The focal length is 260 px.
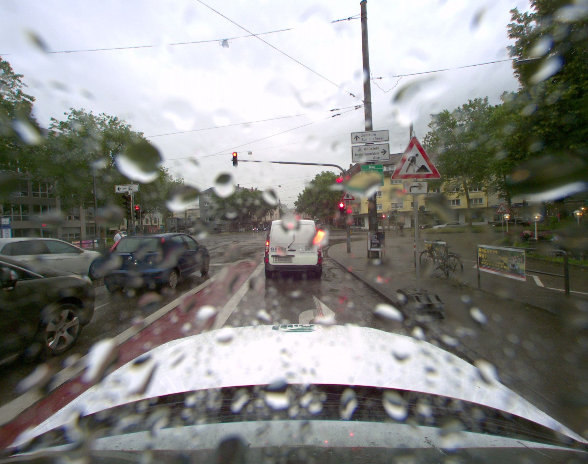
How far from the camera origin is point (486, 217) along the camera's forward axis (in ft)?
170

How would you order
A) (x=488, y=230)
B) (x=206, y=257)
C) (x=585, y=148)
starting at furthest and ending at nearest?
(x=488, y=230) → (x=585, y=148) → (x=206, y=257)

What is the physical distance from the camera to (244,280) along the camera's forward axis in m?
7.49

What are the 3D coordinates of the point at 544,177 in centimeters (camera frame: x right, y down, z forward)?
(1520, -329, 1595)

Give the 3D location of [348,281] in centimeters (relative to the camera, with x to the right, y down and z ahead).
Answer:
(151, 136, 726)

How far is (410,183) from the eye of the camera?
14.5ft

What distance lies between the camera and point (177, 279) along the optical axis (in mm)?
6579

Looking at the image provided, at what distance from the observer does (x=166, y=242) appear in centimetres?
639

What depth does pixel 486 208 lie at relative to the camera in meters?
51.9

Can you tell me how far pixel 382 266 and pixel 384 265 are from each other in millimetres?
103

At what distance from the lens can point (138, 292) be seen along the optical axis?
5951mm

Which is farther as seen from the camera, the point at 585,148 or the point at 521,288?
the point at 585,148

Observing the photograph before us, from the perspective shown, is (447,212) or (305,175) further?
(447,212)

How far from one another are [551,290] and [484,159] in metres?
29.3

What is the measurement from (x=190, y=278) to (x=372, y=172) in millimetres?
9161

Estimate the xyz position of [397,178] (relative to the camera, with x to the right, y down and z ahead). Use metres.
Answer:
(1.76, -0.90, 4.43)

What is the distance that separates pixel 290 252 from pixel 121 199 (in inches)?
1781

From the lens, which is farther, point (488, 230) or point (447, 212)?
point (447, 212)

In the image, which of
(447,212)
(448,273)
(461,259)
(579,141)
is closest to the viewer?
(461,259)

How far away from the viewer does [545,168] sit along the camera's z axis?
1723 centimetres

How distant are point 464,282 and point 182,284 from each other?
7.21 metres

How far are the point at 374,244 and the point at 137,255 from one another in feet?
31.6

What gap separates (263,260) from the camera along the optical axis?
7571mm
